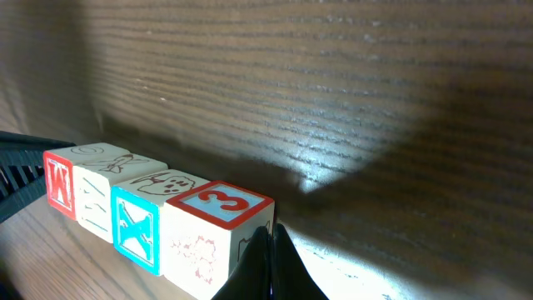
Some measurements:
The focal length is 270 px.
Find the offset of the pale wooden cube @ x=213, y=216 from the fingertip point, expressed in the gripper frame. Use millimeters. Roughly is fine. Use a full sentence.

I can touch the pale wooden cube @ x=213, y=216 with my fingertips by moving 16mm left, 15mm up and 1mm back.

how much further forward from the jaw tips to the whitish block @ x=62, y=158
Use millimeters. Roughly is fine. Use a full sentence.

Only counting the approach direction, the whitish block @ x=62, y=158 is forward of the fingertip plane by 41mm.

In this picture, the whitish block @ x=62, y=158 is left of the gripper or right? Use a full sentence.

To center on the whitish block @ x=62, y=158, the arm must translate left.

